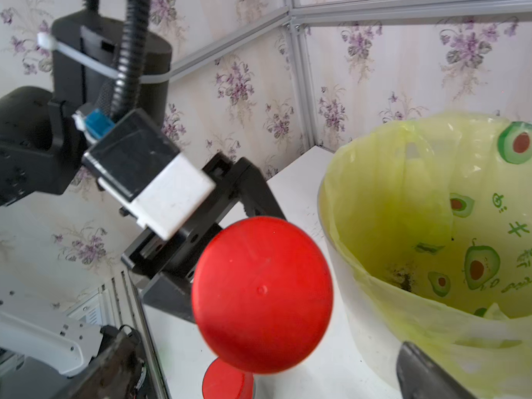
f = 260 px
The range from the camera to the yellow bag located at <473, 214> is 36 centimeters.
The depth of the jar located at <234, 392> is 35 centimeters.
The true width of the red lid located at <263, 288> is 6 centimeters.
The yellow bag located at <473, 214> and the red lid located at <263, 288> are 38 centimeters apart.
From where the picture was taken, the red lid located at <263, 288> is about 12 centimeters away.
